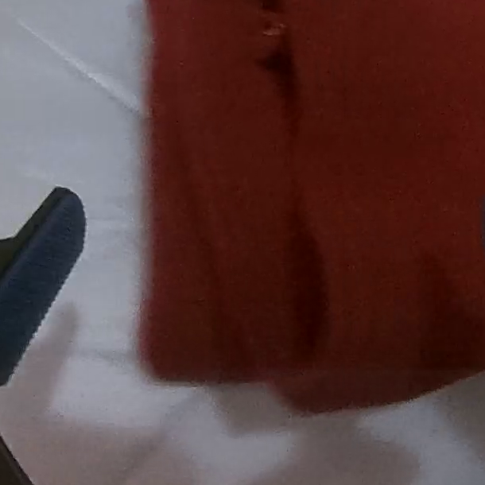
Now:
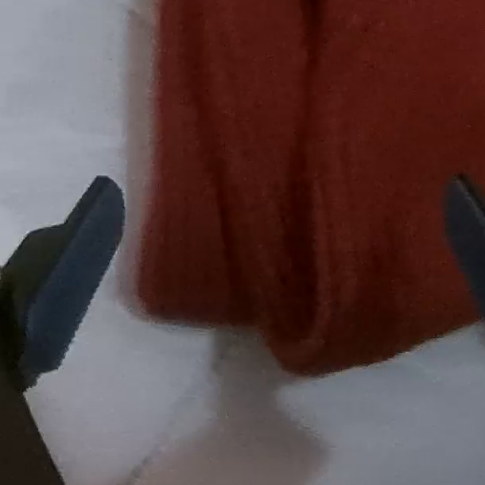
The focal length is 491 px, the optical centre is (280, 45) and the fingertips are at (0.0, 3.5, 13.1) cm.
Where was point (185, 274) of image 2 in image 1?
[187, 335]
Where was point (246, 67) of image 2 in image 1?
[222, 154]
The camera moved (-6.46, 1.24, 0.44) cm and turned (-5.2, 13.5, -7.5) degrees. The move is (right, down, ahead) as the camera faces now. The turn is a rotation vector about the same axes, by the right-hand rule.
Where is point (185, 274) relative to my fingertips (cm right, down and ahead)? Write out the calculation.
Match in image 1: (187, 335)
Lens distortion: too large to triangulate
Depth by eye ~ 13.5 cm
Right of the camera ~ -2.9 cm
Down from the camera ~ 6.9 cm
Offset = (right, down, depth) - fingertips = (-2.9, 6.9, 13.5) - (0.0, 3.5, 13.1) = (-2.9, 3.4, 0.4) cm
Between the fingers? no
